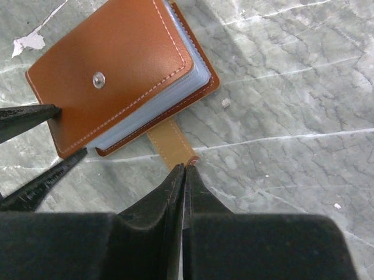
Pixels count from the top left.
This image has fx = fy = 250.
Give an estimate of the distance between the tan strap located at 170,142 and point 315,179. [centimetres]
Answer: 9.8 cm.
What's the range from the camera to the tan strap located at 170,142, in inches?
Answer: 6.9 in.
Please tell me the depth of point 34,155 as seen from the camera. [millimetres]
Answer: 217 mm.
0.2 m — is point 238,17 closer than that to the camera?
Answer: Yes.
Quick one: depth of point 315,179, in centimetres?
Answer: 15.9 cm.
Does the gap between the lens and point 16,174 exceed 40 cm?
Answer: No.
